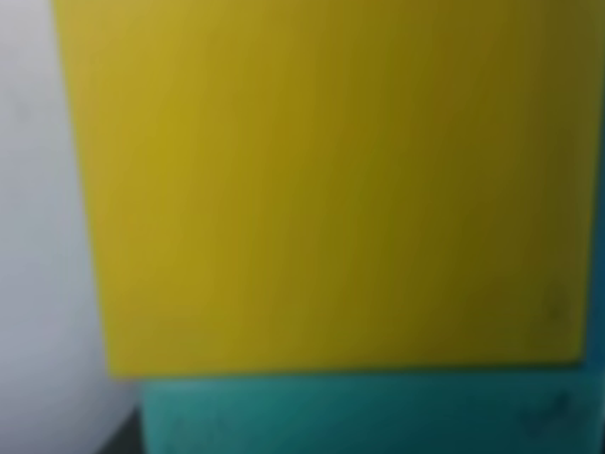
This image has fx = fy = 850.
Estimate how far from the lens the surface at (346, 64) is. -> 7.6 centimetres
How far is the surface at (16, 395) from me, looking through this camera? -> 11.0 centimetres
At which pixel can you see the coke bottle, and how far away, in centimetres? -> I don't see the coke bottle anywhere in the frame.
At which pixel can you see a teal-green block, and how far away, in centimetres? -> (371, 449), 9.1 centimetres
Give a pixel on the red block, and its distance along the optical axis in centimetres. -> There isn't a red block in this view.
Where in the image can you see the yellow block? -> (329, 122)
